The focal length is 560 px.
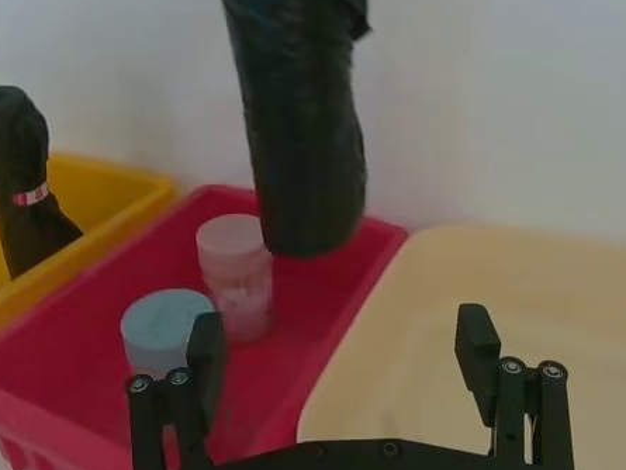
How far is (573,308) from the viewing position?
1.272 feet

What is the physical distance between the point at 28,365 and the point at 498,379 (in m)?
0.278

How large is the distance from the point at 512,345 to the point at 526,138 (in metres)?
0.147

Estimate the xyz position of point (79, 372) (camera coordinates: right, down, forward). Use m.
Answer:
(-0.150, 0.088, 0.360)

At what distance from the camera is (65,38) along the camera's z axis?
0.460 m

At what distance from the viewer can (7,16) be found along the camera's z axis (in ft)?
1.549

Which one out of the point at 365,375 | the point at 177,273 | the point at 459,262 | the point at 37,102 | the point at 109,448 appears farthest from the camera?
the point at 37,102

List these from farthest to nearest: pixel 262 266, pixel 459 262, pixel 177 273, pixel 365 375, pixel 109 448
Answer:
pixel 177 273
pixel 459 262
pixel 262 266
pixel 365 375
pixel 109 448

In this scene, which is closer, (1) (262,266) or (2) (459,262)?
(1) (262,266)

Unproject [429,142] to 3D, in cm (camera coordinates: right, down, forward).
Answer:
(8.1, -6.4, 38.3)

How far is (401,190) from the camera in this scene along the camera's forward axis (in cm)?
40.9

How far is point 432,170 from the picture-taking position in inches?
15.45

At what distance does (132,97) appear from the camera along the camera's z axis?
1.518 feet

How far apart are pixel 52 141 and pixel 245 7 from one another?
1.389 ft

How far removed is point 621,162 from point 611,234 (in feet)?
0.170

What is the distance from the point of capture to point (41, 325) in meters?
0.326

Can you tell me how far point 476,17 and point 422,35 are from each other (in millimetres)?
35

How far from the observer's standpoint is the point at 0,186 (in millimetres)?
390

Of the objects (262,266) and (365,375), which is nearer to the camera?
(365,375)

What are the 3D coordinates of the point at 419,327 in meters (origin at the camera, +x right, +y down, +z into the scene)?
(0.078, 0.067, 0.405)

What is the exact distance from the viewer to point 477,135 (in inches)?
14.47

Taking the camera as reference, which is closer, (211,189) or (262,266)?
(262,266)

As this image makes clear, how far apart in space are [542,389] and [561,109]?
0.816ft
